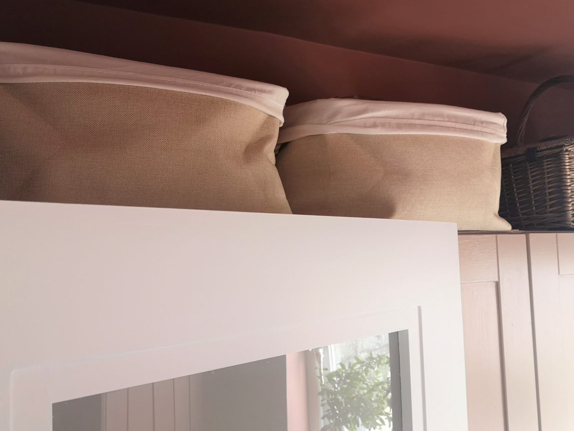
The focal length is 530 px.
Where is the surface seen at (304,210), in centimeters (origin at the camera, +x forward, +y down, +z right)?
(76, -1, 2)

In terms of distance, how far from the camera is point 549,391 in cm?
88

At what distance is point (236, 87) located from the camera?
2.01 ft

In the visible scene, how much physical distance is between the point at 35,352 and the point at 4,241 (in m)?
0.07

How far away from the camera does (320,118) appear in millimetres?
743

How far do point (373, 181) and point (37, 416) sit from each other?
0.53 m

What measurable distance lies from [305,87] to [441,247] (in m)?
0.48

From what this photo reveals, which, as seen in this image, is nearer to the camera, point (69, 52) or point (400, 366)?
point (69, 52)

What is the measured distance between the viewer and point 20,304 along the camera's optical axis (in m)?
0.32

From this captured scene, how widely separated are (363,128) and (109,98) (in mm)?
351

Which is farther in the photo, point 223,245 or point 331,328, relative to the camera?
point 331,328

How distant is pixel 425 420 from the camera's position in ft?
2.09

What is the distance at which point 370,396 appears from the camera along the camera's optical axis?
0.61 metres

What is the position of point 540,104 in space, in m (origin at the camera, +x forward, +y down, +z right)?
(1.46, -0.31, 0.70)

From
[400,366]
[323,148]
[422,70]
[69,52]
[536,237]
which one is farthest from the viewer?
[422,70]

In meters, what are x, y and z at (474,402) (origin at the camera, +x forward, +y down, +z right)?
(0.80, 0.28, 0.29)

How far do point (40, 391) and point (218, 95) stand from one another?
37 cm

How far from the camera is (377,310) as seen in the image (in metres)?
0.60

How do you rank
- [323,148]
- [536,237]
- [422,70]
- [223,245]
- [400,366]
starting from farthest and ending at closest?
[422,70] > [536,237] > [323,148] > [400,366] > [223,245]

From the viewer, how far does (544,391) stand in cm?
88

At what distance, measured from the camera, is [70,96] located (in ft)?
1.74

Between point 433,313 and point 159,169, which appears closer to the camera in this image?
point 159,169

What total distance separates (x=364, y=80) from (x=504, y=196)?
0.37 m
